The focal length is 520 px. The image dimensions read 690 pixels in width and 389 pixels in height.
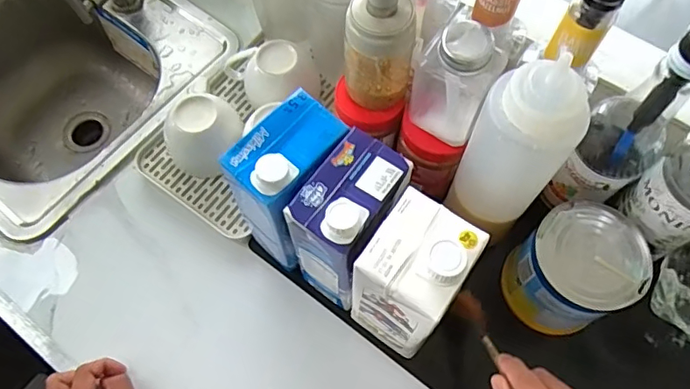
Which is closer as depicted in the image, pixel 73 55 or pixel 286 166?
pixel 286 166

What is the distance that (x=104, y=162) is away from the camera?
0.62m

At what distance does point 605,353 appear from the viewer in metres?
0.64

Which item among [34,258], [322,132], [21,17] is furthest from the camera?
[21,17]

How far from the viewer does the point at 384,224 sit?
0.38 m

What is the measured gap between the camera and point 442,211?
38.7cm

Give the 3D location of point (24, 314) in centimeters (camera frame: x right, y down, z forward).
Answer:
(-33.3, 12.4, 54.7)

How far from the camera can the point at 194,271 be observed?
1.893 ft

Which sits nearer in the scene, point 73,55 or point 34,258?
point 34,258

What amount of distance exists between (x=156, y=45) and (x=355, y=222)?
0.46 metres

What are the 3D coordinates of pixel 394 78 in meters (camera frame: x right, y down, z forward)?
(0.046, -0.108, 0.484)

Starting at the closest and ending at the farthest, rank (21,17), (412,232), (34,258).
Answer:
(412,232)
(34,258)
(21,17)

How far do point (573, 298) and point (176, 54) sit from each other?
551mm

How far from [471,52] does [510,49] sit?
0.09 metres

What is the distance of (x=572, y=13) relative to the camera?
1.311 feet

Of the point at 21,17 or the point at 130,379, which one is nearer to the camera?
the point at 130,379

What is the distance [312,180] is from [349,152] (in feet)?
0.12

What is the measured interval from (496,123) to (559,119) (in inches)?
1.78

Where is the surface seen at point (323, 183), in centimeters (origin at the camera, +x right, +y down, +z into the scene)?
(-1.6, -0.8, 40.2)

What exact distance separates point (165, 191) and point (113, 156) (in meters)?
0.09

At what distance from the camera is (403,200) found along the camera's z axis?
389 millimetres

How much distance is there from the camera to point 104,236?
58.4 centimetres

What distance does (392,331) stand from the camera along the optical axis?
1.522 ft
